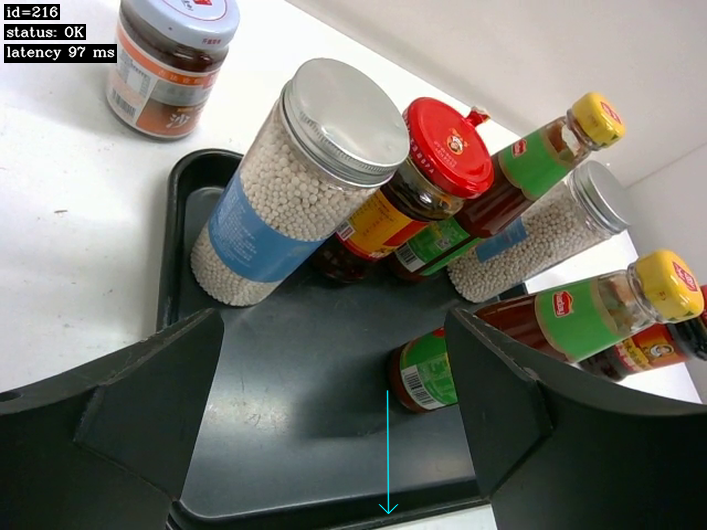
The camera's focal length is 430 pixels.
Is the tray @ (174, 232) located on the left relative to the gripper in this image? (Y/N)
Y

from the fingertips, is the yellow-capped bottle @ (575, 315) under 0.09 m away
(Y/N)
N

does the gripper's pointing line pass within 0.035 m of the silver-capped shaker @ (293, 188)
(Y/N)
Y

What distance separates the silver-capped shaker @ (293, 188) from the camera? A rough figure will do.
0.18 m

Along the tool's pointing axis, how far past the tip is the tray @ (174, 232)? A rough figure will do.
0.09 m

